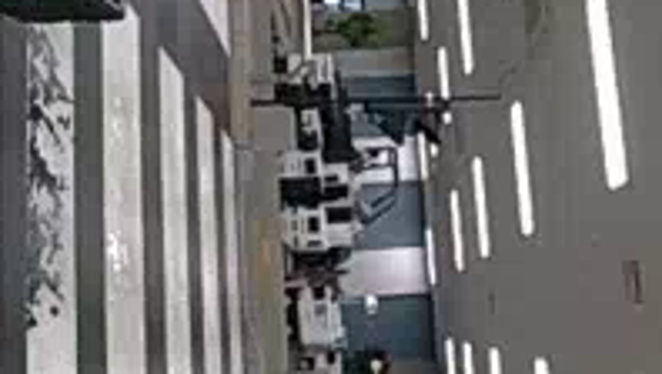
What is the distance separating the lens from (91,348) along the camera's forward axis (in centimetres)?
299.5

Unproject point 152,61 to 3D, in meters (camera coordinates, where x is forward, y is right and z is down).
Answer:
(4.192, -0.990, -0.697)

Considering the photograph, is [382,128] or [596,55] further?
[382,128]

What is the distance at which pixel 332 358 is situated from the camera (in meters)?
11.040

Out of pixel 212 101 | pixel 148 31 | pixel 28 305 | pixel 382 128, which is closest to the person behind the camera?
pixel 28 305

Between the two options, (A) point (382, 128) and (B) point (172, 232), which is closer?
(B) point (172, 232)

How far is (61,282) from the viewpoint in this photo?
275.2 centimetres

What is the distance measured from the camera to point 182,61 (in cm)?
494.4

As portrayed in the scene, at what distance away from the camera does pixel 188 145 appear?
4987 mm

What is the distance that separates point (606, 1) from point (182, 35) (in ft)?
9.034

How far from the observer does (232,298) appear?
6.187 metres

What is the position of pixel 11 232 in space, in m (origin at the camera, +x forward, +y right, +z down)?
(2.393, -1.010, 0.147)

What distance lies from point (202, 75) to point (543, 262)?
323.8 cm

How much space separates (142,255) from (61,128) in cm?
103.9

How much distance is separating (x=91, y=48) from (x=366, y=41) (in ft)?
33.583

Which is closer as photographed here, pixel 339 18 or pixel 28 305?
pixel 28 305

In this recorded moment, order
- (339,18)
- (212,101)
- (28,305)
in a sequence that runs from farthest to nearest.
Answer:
(339,18) > (212,101) > (28,305)

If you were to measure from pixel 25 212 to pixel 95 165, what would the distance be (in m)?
0.698

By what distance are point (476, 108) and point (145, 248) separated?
18.694 ft

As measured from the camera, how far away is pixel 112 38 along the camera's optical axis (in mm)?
3555

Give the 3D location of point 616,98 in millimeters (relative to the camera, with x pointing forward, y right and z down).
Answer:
(4308, 1740, -539)

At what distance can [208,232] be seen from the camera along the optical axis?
5.359 metres

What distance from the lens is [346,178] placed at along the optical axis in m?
10.402
